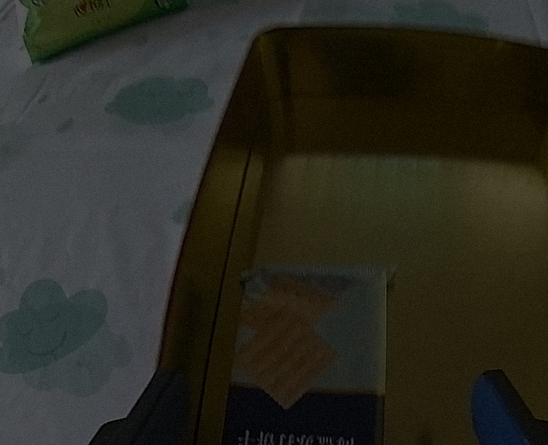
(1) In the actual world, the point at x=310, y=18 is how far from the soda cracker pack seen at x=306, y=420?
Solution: around 25.8 centimetres
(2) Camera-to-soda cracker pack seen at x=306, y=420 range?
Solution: around 14.4 centimetres
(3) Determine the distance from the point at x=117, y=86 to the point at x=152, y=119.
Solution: around 5.0 centimetres
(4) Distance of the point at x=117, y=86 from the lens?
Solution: around 28.4 centimetres
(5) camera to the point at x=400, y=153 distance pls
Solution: around 22.1 centimetres
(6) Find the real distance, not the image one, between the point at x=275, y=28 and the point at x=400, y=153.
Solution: around 8.6 centimetres
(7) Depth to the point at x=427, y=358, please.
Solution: around 16.6 centimetres
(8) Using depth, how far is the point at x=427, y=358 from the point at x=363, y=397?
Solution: around 3.6 centimetres
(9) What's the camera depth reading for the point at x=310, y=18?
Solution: around 29.8 centimetres
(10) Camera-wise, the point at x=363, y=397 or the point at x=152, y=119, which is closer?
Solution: the point at x=363, y=397
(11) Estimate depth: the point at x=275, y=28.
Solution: around 20.9 centimetres
